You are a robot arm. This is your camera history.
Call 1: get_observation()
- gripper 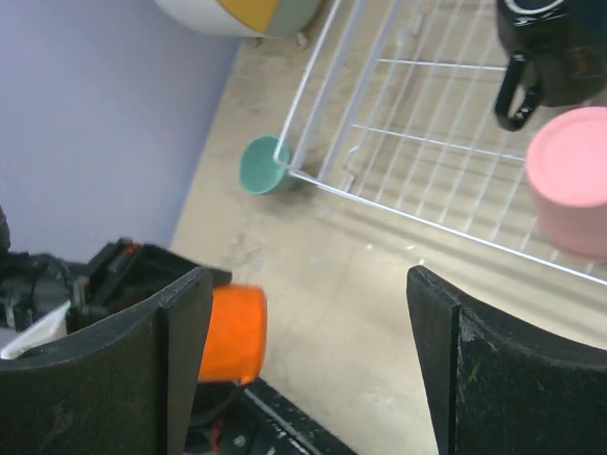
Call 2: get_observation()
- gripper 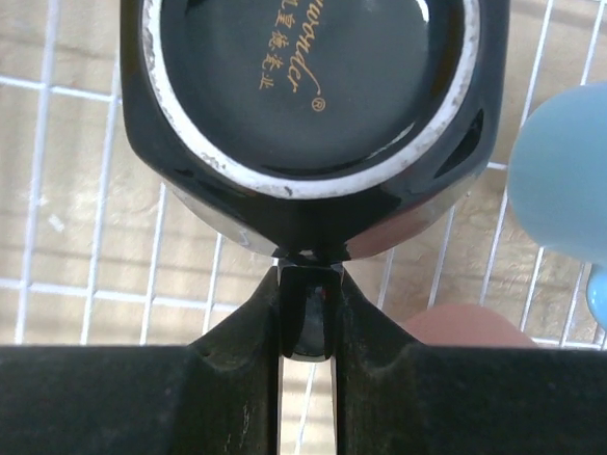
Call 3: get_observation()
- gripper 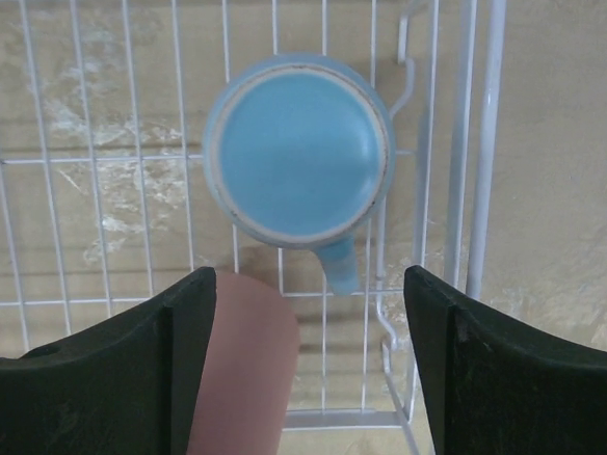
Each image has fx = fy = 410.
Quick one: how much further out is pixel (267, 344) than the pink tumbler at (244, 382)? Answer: About 1.4 inches
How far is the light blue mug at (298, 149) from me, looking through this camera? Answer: About 5.0 inches
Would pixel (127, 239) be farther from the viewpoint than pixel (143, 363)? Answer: Yep
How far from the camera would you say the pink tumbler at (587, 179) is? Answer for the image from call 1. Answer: About 8.8 inches
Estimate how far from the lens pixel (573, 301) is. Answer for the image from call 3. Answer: About 11.7 inches
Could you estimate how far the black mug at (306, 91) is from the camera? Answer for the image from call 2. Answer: About 3.5 inches
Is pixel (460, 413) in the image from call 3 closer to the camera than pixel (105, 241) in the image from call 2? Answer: Yep
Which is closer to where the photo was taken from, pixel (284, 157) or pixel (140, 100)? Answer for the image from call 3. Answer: Pixel (284, 157)
